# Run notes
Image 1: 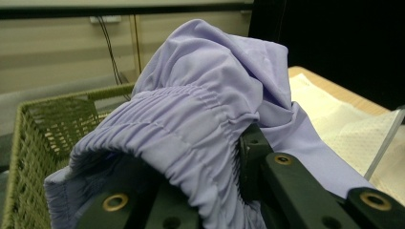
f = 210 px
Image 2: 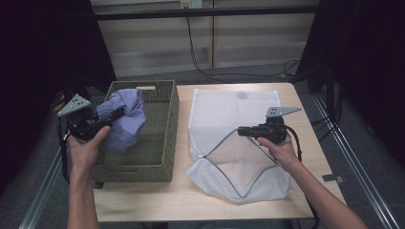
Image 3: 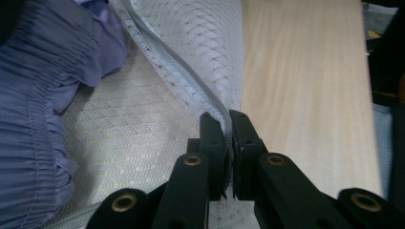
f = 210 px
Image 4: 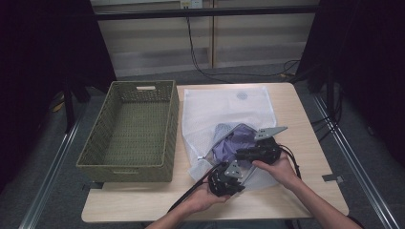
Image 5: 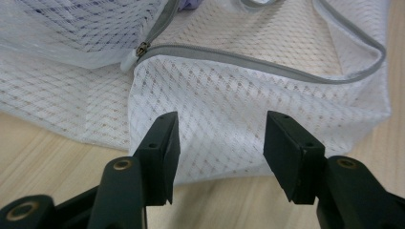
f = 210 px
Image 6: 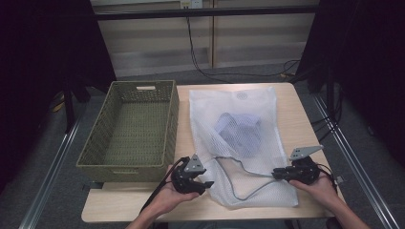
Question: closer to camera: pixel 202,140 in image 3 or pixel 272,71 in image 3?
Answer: pixel 202,140 in image 3

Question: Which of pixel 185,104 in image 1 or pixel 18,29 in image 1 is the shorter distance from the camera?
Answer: pixel 185,104 in image 1

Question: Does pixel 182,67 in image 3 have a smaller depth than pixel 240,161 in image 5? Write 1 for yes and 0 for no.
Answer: 1

